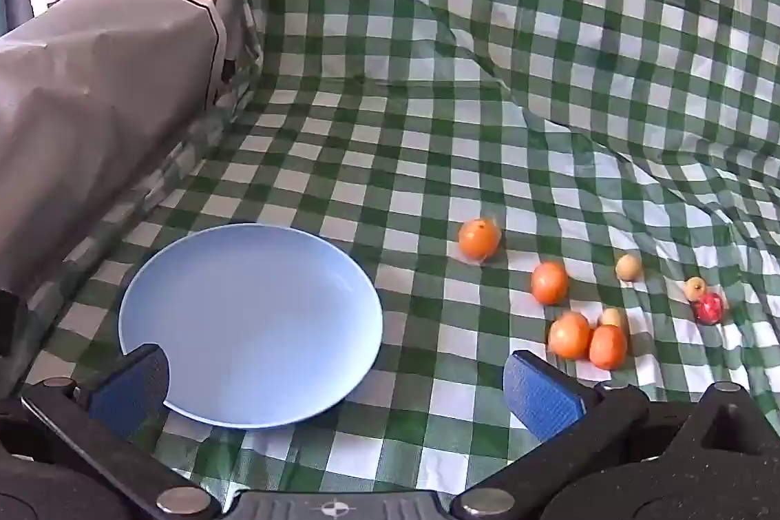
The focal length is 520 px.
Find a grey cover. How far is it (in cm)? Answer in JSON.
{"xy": [87, 93], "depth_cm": 40.4}
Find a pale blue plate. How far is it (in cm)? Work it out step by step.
Position in the image: (267, 323)
Endpoints: (118, 326), (382, 326)
Size in the image = 382 - 118 = 264 px
True size ≈ 19.1 cm
Distance = focal length * true size / size in the image = 520 * 19.1 / 264 = 37.6 cm
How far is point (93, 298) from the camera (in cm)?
38.7
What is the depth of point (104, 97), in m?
0.42
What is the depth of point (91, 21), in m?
0.45
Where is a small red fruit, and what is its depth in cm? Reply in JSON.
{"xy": [707, 308], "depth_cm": 40.6}
